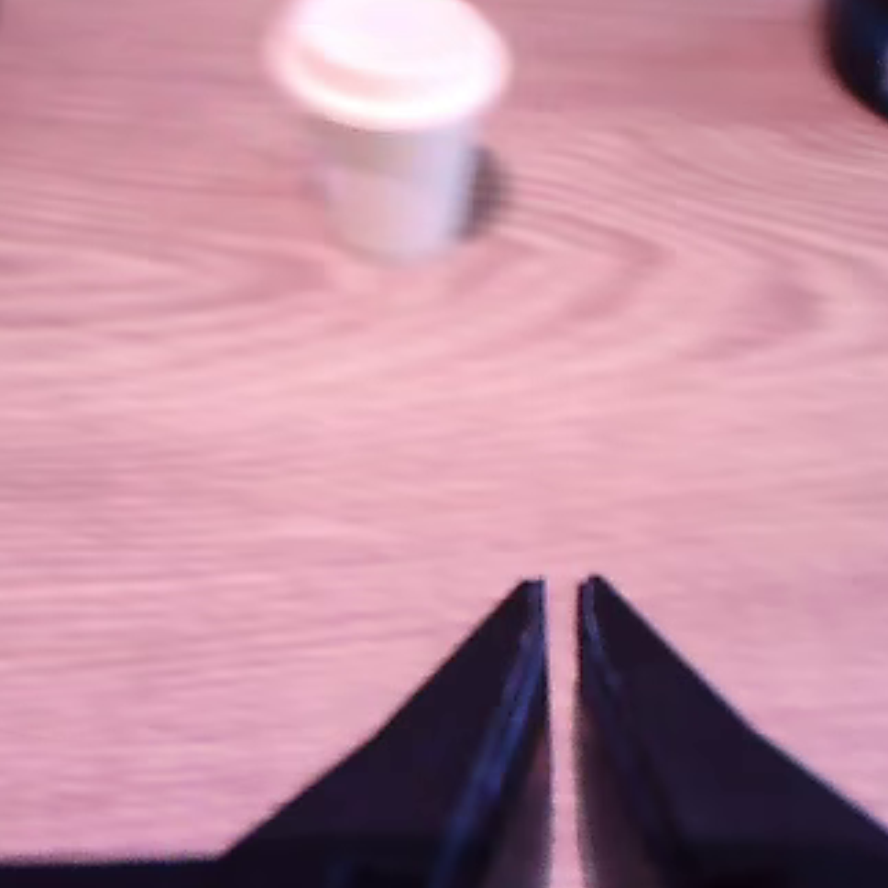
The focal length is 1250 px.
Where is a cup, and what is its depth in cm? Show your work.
Position in the image: (394, 70)
Opposite edges: (284, 89), (478, 142)
Size in the image = √((478 - 284)² + (142 - 89)²) = 201 px
True size ≈ 3.3 cm
Distance from the camera = focal length × true size / size in the image = 1250 × 3.3 / 201 = 20.5 cm
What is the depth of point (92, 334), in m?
0.21
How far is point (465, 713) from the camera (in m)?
0.10
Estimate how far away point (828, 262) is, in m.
0.24
